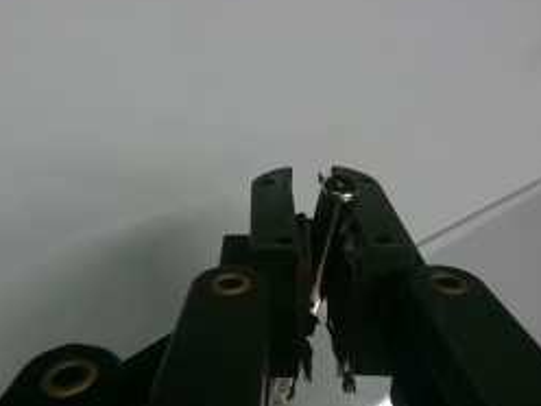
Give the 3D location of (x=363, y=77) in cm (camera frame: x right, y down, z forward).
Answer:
(4.1, -5.6, 21.0)

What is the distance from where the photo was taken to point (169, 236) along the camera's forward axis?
138 millimetres

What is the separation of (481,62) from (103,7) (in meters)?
0.19

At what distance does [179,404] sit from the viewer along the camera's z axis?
51 mm

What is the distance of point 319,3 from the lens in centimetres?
23.2

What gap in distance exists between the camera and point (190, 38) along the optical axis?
0.616 feet

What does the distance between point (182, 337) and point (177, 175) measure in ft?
0.31

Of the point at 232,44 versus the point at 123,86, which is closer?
the point at 123,86

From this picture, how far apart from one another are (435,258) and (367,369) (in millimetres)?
93

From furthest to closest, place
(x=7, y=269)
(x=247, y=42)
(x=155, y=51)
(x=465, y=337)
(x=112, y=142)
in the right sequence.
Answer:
(x=247, y=42) > (x=155, y=51) > (x=112, y=142) > (x=7, y=269) > (x=465, y=337)

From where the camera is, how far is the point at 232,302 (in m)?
0.07

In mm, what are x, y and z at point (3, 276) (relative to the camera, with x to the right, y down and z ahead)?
(-67, 18, 117)

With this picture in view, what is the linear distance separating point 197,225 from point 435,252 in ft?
0.28

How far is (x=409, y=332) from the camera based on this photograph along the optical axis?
0.07 metres

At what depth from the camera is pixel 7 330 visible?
11.1cm

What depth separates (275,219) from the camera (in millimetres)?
87

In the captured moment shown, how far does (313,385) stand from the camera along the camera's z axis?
12.8 centimetres

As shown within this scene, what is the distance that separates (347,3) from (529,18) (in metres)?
0.14

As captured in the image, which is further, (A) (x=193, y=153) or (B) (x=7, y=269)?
(A) (x=193, y=153)

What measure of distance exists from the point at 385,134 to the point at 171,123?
0.287 feet

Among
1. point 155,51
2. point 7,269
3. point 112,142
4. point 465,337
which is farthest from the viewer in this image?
point 155,51

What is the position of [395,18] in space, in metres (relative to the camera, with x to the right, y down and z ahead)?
(0.066, -0.097, 0.248)

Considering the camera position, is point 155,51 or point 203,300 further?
point 155,51
